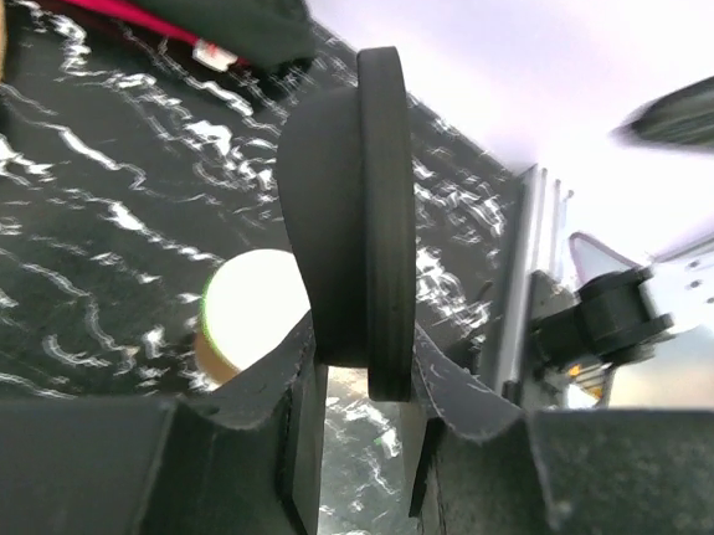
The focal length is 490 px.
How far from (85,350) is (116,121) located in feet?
0.664

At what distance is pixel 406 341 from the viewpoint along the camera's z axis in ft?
0.312

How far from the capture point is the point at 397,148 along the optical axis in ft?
0.293

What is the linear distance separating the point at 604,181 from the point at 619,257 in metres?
0.124

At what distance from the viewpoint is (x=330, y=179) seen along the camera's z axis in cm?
9.4

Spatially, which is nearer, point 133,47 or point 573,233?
point 133,47

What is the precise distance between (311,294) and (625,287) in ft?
1.461

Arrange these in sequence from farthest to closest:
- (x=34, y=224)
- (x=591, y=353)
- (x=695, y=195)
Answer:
1. (x=695, y=195)
2. (x=591, y=353)
3. (x=34, y=224)

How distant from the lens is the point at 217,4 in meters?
0.460

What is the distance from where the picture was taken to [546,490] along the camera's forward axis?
38 mm

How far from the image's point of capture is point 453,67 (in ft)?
2.208

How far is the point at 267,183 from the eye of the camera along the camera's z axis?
1.545 feet

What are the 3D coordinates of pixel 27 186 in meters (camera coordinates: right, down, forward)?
(-0.242, -0.059, 0.360)

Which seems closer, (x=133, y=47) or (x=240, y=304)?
(x=240, y=304)

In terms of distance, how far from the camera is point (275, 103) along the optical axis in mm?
520

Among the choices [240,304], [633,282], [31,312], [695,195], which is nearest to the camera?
[240,304]

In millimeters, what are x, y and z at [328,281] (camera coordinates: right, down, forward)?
(-6, 3, 96)

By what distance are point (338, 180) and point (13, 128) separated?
0.391m

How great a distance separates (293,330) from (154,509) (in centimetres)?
8.9

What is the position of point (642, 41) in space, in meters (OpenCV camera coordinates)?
(0.351, -0.278, 0.575)

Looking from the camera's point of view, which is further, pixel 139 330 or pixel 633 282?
pixel 633 282

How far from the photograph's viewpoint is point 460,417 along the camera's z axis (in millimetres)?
72

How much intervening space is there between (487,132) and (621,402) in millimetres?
414
